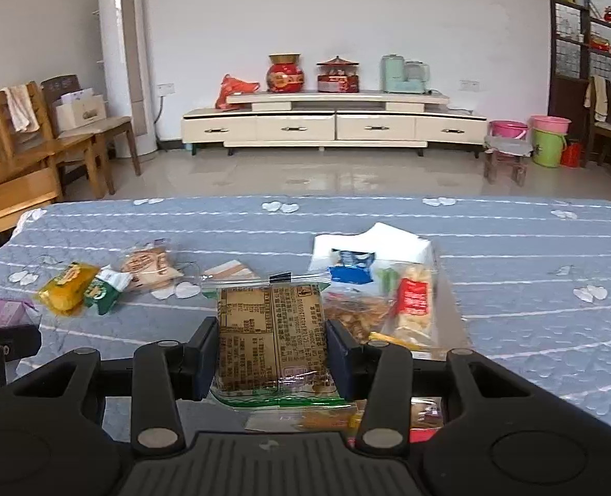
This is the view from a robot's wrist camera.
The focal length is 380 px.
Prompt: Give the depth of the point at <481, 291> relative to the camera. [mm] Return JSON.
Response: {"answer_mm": 479}

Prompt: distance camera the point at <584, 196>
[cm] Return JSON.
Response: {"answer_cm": 209.9}

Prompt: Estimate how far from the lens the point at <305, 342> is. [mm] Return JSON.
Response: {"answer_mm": 124}

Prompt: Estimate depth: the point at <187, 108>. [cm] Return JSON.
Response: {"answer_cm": 299.3}

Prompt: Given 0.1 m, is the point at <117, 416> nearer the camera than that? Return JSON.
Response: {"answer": false}

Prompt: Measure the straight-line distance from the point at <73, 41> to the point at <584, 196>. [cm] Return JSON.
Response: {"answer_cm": 384.7}

